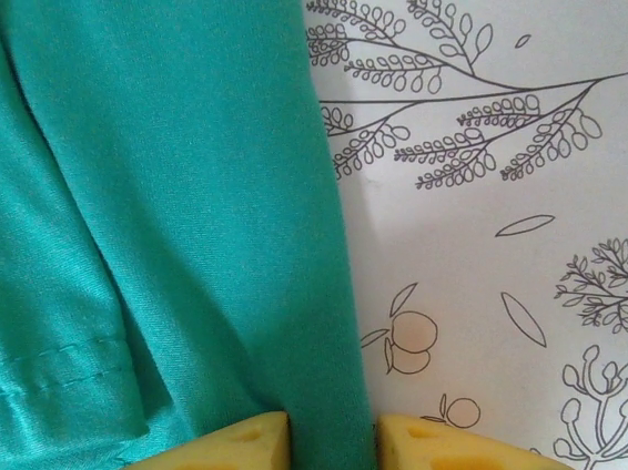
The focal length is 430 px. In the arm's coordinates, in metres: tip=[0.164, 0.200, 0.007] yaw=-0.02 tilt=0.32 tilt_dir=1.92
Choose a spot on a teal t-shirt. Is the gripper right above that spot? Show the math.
Teal t-shirt: at (162, 296)
Spot straight below the gripper: (335, 430)
Error right in the image ~ -0.033 m
Error up in the image ~ 0.030 m
Image right, in the arm's axes = (cos(yaw), sin(yaw)) = (cos(-0.02), sin(-0.02)) = (1.000, -0.020)
Image up, in the arm's axes = (-sin(yaw), cos(yaw)) = (0.020, 1.000)
Move = error right * image right + error up * image up = -0.033 * (1.000, -0.020) + 0.030 * (0.020, 1.000) = (-0.032, 0.031) m
Goal = tip + move = (0.164, 0.200) + (-0.032, 0.031) = (0.132, 0.231) m
Distance to move = sqrt((-0.032)**2 + 0.031**2) = 0.045 m
Lined up (within 0.02 m)? 0.045 >= 0.02, so no
